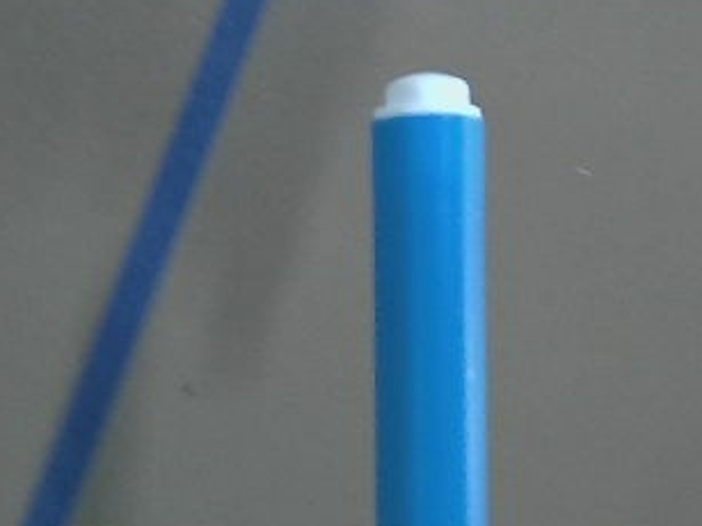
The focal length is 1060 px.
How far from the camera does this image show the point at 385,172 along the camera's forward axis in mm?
133

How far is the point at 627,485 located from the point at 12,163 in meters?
0.18

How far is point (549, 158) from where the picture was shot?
275 millimetres

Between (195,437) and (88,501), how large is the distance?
0.03 metres

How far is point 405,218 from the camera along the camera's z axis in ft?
0.43

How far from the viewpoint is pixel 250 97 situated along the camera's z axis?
248mm

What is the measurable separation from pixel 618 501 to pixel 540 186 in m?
0.09

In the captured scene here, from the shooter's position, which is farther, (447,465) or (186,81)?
(186,81)

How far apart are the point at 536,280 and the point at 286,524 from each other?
0.09m

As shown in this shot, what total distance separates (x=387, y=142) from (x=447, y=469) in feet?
0.14

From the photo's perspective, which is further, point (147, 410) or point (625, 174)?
point (625, 174)

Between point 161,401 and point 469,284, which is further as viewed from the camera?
point 161,401

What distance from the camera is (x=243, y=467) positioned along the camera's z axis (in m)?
0.26

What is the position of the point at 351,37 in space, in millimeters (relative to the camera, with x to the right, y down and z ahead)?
(0, -55, 254)

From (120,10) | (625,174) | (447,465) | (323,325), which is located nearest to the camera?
(447,465)

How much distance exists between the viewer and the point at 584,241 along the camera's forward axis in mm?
282

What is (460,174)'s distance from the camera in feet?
0.43

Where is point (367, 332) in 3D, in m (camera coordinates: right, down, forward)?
(0.004, 0.017, 0.267)

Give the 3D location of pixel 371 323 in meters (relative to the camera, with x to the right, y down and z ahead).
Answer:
(0.005, 0.015, 0.267)

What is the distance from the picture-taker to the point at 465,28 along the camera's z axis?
0.26 m

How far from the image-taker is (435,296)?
0.13 m

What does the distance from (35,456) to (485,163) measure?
130 mm

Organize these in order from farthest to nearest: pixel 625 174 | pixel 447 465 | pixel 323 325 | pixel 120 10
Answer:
pixel 625 174
pixel 323 325
pixel 120 10
pixel 447 465
